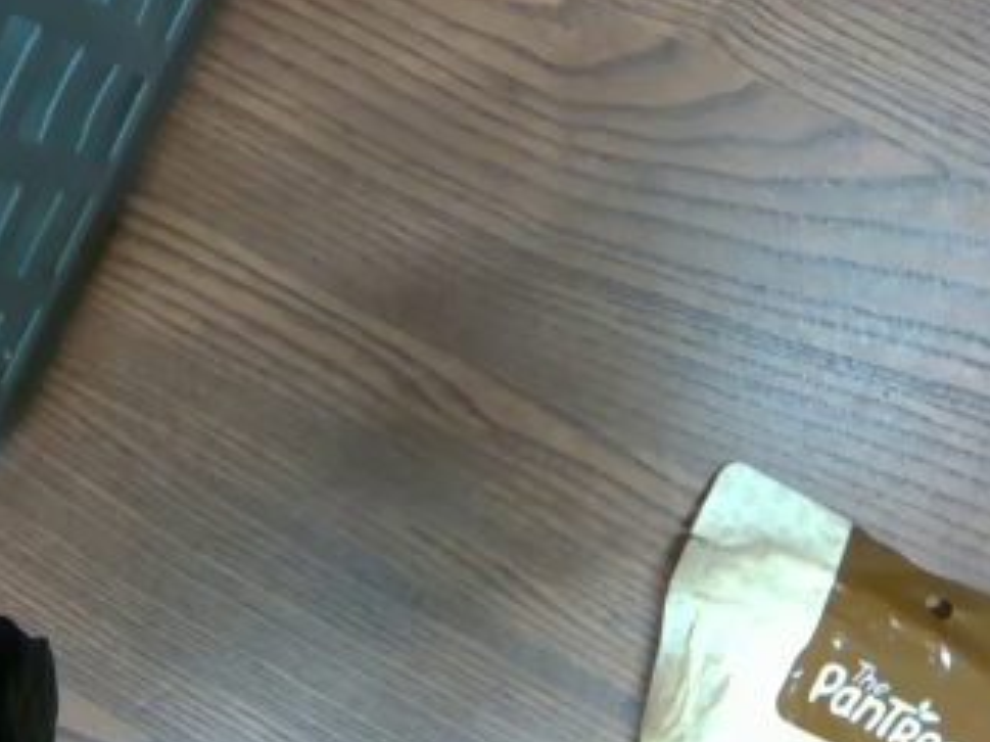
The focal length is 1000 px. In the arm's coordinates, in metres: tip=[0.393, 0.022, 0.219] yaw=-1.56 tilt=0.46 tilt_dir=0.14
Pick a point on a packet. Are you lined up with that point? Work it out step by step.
Packet: pixel (838, 660)
Where the gripper would land: (557, 432)
Offset right in the image: about 0.083 m
Offset up in the image: about -0.063 m
Image right, in the arm's axes = (cos(yaw), sin(yaw)) = (cos(-1.56), sin(-1.56)) = (0.011, -1.000)
Image up, in the arm's axes = (-sin(yaw), cos(yaw)) = (1.000, 0.011)
Move = offset right * image right + offset up * image up = 0.083 * (0.011, -1.000) + (-0.063) * (1.000, 0.011) = (-0.062, -0.084) m
Target = tip + move = (0.393, 0.022) + (-0.062, -0.084) = (0.331, -0.062) m
Distance to move = sqrt((-0.062)^2 + (-0.084)^2) = 0.104 m
Lined up (within 0.02 m)? 0.104 >= 0.02, so no
